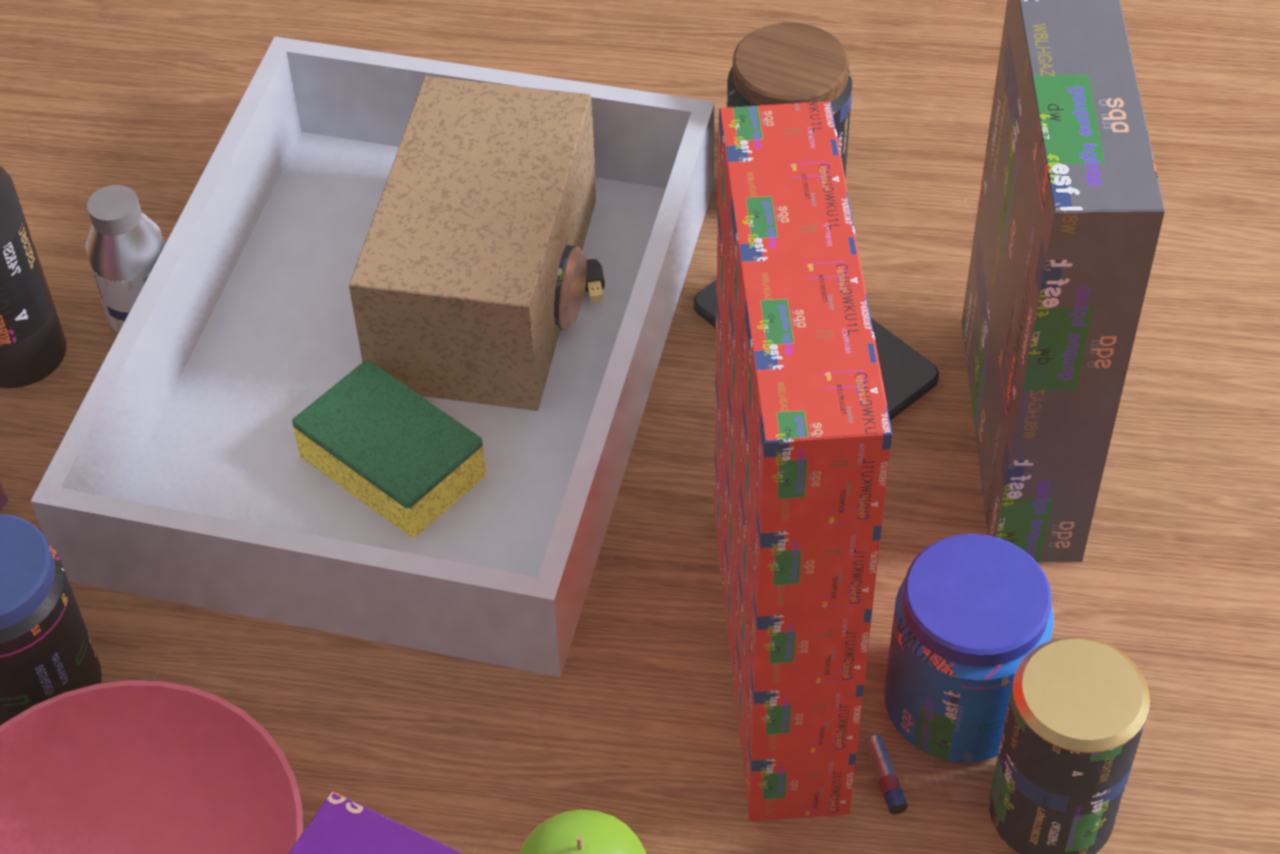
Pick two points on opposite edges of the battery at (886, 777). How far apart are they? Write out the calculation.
Actual size ≈ 4.6 cm
Edges: (871, 736), (900, 813)
Size in pixels = √((900 − 871)² + (813 − 736)²) = 82 px
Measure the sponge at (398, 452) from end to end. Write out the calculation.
Actual size ≈ 10.5 cm
Edges: (320, 396), (459, 497)
Size in pixels = √((459 − 320)² + (497 − 396)²) = 172 px
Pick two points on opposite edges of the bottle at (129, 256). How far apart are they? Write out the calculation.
Actual size ≈ 4.5 cm
Edges: (92, 268), (164, 246)
Size in pixels = √((164 − 92)² + (268 − 246)²) = 75 px
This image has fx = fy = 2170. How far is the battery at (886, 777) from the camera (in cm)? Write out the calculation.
Depth = focal length × actual size / size in pixels = 2170 × 4.6 / 82 = 121.7 cm
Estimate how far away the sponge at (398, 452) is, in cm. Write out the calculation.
Depth = focal length × actual size / size in pixels = 2170 × 10.5 / 172 = 132.5 cm
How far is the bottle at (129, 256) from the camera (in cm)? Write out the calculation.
Depth = focal length × actual size / size in pixels = 2170 × 4.5 / 75 = 130.2 cm
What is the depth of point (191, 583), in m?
1.23
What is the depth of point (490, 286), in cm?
126.6
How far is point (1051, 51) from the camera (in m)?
1.11
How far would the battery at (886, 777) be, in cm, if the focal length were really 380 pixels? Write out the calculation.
Depth = focal length × actual size / size in pixels = 380 × 4.6 / 82 = 21.3 cm
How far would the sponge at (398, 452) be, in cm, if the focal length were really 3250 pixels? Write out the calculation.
Depth = focal length × actual size / size in pixels = 3250 × 10.5 / 172 = 198.4 cm
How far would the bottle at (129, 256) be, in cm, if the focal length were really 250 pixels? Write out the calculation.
Depth = focal length × actual size / size in pixels = 250 × 4.5 / 75 = 15.0 cm
